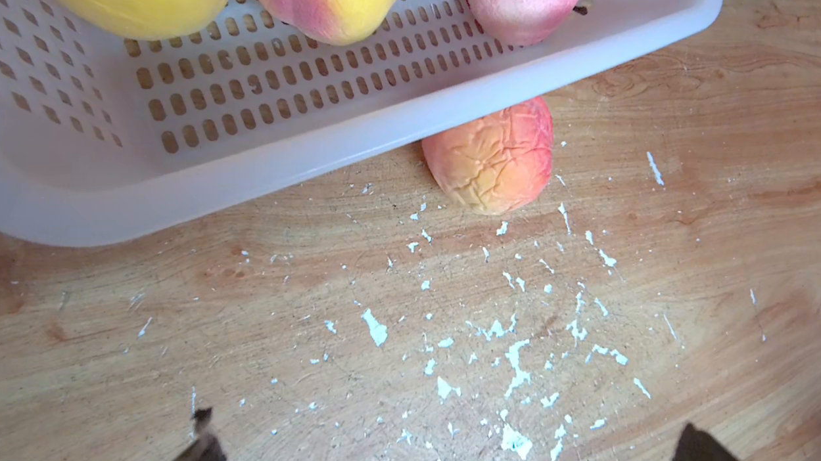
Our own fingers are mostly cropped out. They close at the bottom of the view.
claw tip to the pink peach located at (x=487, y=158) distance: 6.0 in
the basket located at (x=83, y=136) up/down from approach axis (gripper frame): 1.4 in up
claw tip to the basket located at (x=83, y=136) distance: 6.4 in
